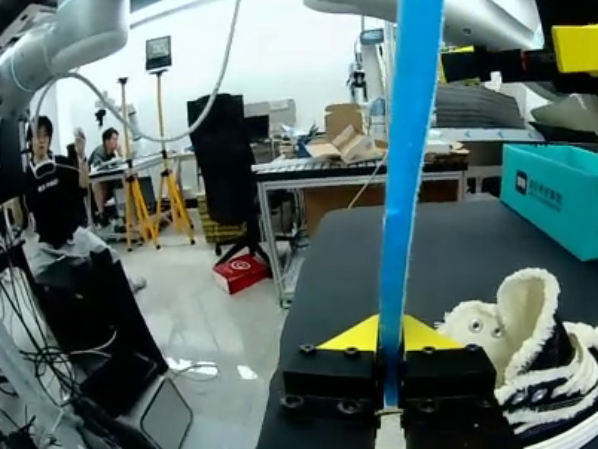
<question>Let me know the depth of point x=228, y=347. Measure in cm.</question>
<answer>Around 145.2 cm</answer>
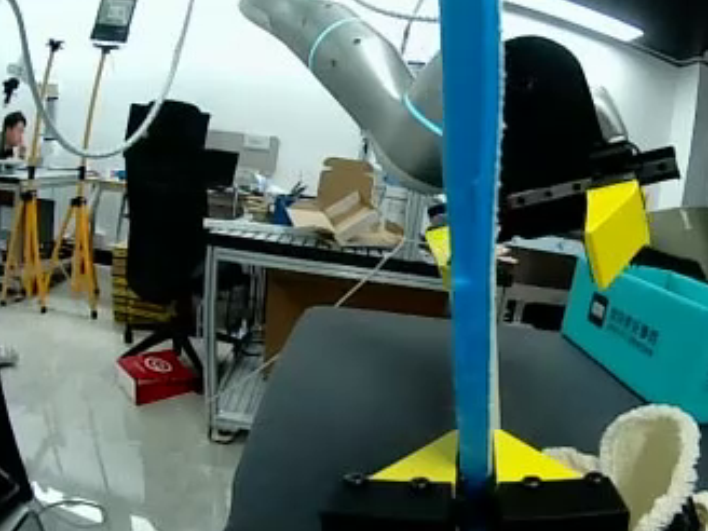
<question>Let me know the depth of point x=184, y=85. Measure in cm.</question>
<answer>Around 317.8 cm</answer>
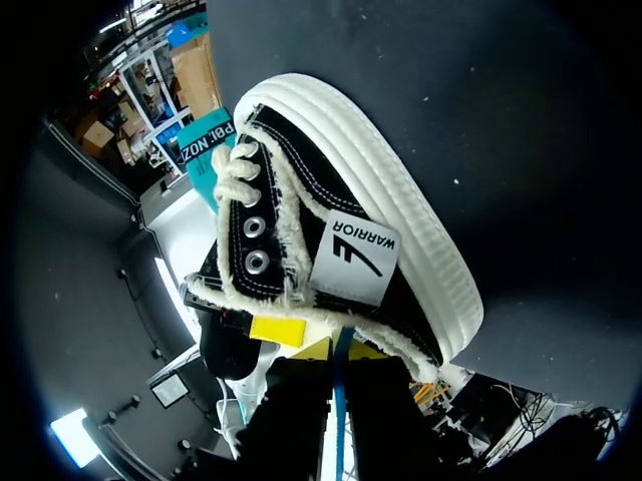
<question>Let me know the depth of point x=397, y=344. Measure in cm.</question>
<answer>Around 9.3 cm</answer>
